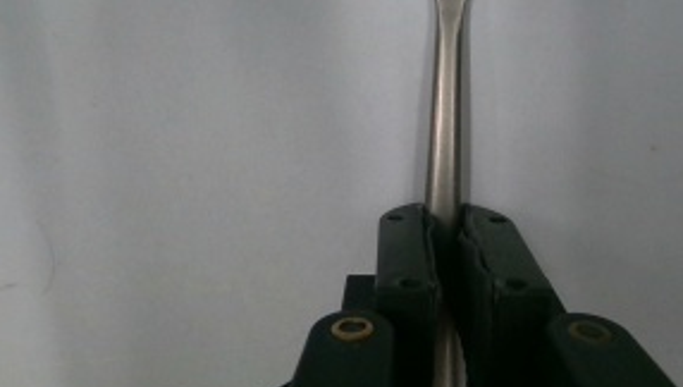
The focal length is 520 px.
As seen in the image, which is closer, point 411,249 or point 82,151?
point 411,249

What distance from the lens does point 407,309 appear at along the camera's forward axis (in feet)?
0.245

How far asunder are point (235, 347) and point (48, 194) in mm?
63

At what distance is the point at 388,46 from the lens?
125 millimetres

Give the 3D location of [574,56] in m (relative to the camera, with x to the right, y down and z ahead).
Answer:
(0.056, -0.033, 0.121)

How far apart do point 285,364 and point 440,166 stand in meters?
0.074

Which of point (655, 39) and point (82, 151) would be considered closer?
point (655, 39)

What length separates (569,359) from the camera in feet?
0.203

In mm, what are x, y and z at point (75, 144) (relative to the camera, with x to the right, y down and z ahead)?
(-68, -12, 140)

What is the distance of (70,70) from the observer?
0.448 feet

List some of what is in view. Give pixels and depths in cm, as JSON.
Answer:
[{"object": "fork", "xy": [445, 101], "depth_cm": 11.0}]

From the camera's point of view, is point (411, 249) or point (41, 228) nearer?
point (411, 249)

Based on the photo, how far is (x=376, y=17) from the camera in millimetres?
124

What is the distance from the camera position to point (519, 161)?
0.122m

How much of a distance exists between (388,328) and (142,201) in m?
0.092

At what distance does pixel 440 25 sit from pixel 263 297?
8.2cm

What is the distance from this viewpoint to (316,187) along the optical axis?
13.3cm

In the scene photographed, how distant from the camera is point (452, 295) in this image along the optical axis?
105 millimetres
